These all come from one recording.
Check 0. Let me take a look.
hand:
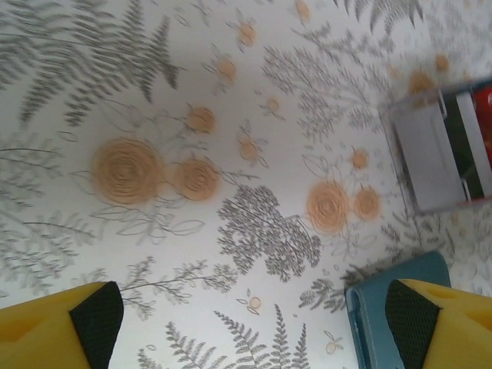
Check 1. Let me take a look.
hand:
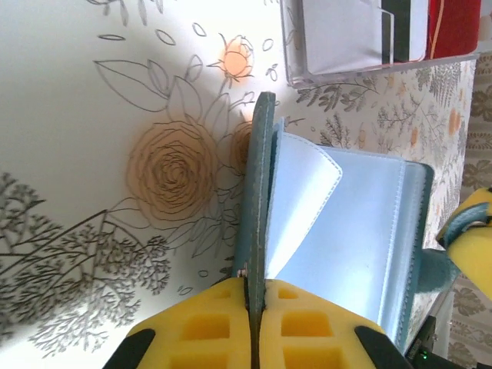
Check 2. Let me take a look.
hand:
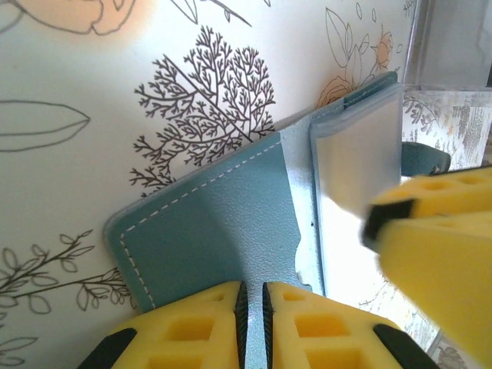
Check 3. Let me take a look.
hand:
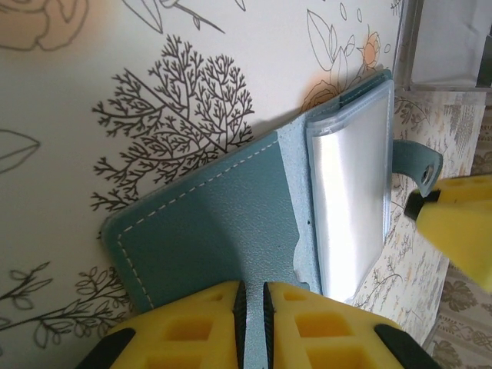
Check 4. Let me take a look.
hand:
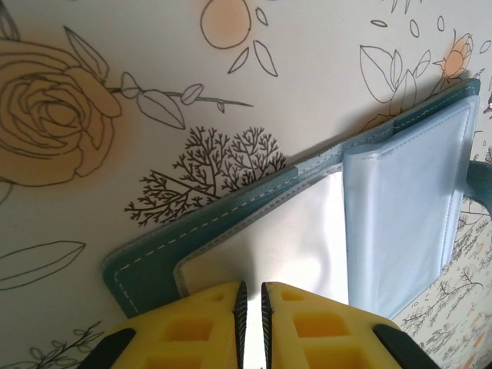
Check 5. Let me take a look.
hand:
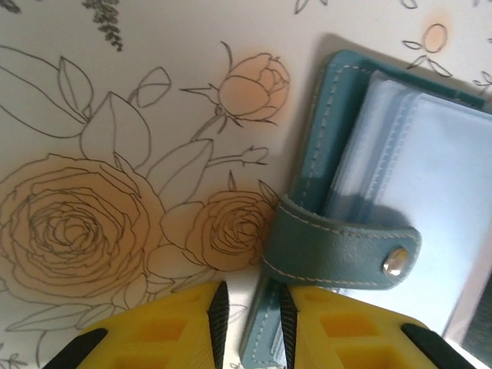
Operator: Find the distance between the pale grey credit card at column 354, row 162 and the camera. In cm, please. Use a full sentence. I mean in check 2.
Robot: From where the picture was taken, the pale grey credit card at column 354, row 162 is about 12.7 centimetres away.
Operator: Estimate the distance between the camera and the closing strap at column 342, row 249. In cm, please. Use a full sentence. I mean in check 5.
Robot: The camera depth at the closing strap at column 342, row 249 is 8.1 centimetres.
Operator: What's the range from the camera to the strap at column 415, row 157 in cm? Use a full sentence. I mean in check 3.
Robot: Seen from the camera, the strap at column 415, row 157 lies at a depth of 17.2 centimetres.
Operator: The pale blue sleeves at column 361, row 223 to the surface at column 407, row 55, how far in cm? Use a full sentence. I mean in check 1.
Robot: From the pale blue sleeves at column 361, row 223 to the surface at column 407, row 55 it is 8.5 centimetres.
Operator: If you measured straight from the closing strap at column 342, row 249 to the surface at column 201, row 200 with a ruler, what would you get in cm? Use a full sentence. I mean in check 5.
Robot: The estimated distance from the surface at column 201, row 200 to the closing strap at column 342, row 249 is 4.0 centimetres.
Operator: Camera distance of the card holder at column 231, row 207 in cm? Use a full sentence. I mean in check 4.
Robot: The card holder at column 231, row 207 lies at roughly 8.3 centimetres from the camera.
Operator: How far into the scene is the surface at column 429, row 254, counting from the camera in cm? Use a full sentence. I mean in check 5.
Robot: The estimated depth of the surface at column 429, row 254 from the camera is 10.7 centimetres.
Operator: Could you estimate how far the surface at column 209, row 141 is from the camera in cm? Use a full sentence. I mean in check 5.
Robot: From where the picture was taken, the surface at column 209, row 141 is about 7.7 centimetres away.
